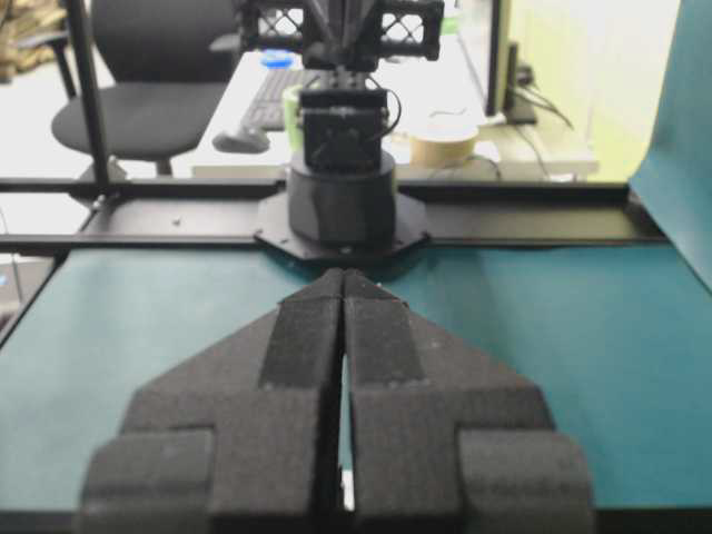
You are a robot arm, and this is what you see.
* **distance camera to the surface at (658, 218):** 25.8 inches
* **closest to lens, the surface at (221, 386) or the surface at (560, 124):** The surface at (221, 386)
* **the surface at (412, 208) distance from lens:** 26.0 inches
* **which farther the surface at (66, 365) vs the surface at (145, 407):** The surface at (66, 365)
